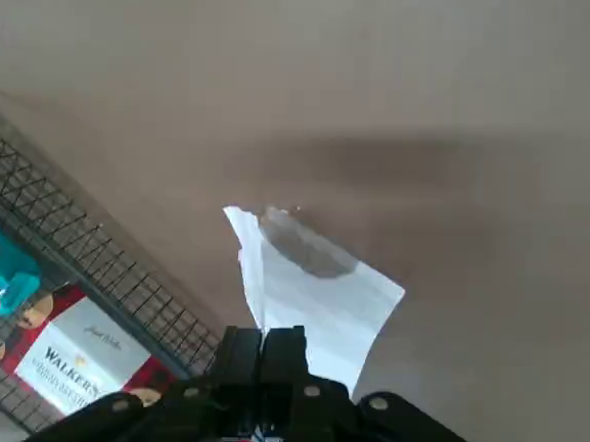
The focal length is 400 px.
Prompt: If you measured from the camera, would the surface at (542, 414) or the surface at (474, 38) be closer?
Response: The surface at (474, 38).

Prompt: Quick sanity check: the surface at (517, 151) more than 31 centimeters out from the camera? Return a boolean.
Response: False

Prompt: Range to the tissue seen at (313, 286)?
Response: About 29.5 centimeters.

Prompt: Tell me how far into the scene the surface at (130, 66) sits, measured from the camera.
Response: About 25.9 centimeters.

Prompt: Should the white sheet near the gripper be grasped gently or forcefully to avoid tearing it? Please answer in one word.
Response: Gently

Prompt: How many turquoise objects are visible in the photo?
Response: One

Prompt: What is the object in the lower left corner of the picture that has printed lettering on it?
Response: A Walkers cookie box

